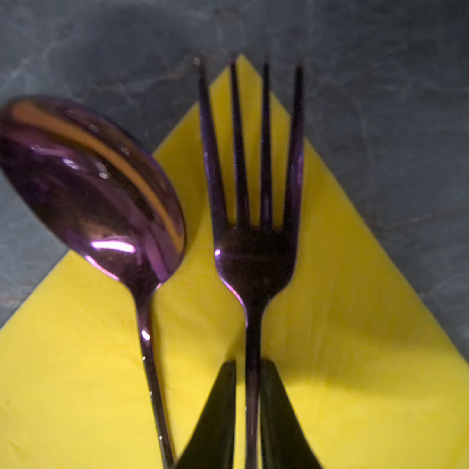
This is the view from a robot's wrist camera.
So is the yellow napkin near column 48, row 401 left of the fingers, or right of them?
Left
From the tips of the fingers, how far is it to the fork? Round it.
2 inches
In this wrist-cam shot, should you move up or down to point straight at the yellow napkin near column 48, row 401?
Down
